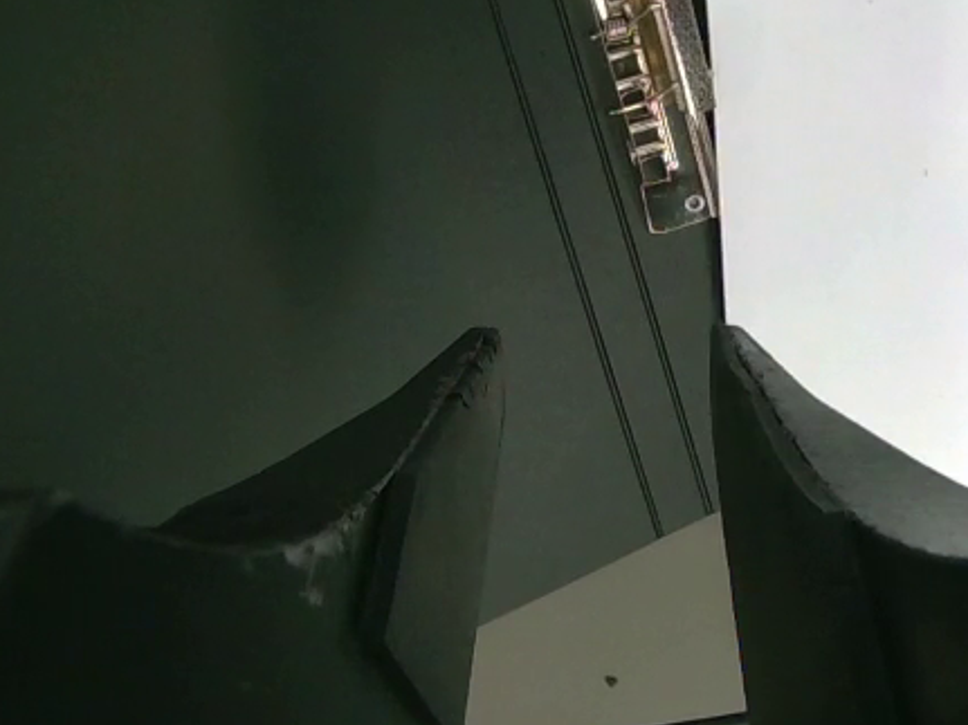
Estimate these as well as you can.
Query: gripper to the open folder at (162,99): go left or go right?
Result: Left
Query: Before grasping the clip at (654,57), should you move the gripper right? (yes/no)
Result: Yes
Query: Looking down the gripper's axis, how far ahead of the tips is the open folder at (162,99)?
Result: 10.3 centimetres
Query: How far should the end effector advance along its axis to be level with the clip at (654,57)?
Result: 13.4 centimetres
